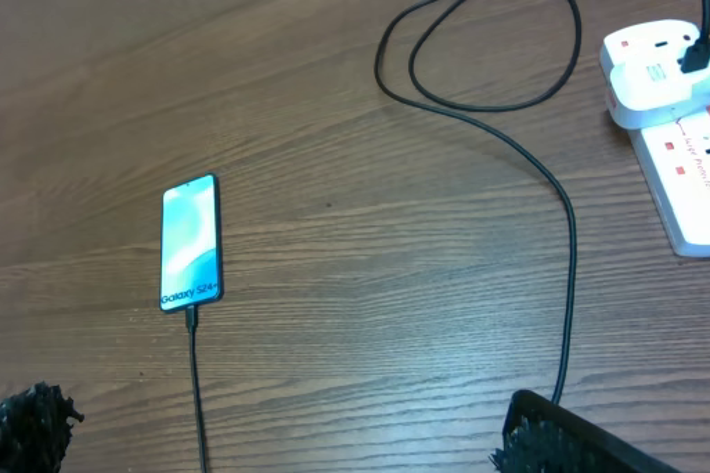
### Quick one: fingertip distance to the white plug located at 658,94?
approx. 37.9 centimetres

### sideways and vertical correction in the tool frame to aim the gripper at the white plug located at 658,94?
right 26.5 centimetres / up 3.8 centimetres

